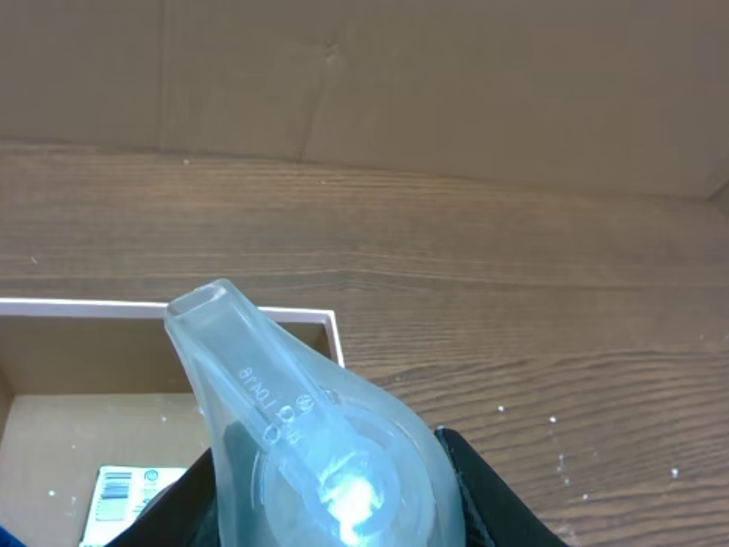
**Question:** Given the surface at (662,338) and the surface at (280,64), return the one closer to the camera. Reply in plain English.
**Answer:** Going with the surface at (280,64).

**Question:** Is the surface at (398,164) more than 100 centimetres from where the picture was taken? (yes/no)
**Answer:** no

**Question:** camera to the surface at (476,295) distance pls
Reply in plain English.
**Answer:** Maybe 49.2 centimetres.

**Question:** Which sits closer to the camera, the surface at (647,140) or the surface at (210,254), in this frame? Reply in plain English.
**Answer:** Going with the surface at (210,254).

